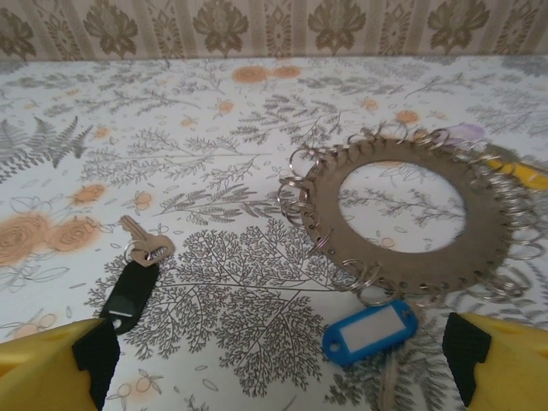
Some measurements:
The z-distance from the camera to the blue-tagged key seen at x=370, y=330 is 168 millimeters.
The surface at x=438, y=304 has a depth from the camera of 184 millimeters.
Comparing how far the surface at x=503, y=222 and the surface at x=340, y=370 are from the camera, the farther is the surface at x=503, y=222.
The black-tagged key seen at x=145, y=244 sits 219 millimeters from the camera.
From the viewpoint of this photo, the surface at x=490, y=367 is 75 millimeters away.
